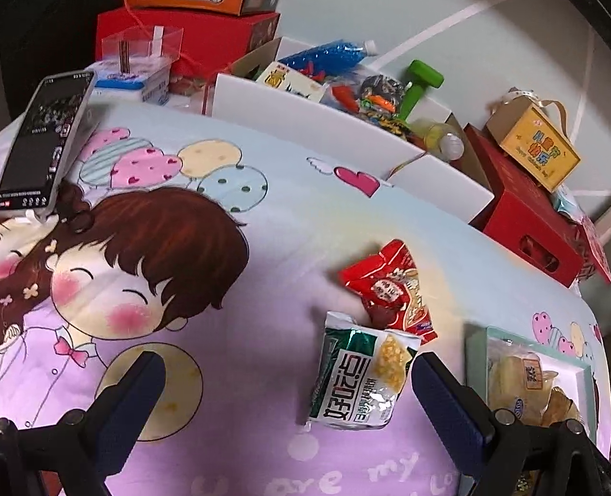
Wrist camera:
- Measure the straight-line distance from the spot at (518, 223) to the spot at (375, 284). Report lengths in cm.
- roughly 39.3 cm
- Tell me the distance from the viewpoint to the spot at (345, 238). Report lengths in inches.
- roughly 10.1 in
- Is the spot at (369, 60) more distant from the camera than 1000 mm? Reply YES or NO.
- NO
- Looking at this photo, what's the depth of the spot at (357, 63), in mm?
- roughly 477 mm
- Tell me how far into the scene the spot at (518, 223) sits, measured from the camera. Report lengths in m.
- roughly 0.408 m
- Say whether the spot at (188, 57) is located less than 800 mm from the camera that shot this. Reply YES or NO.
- YES
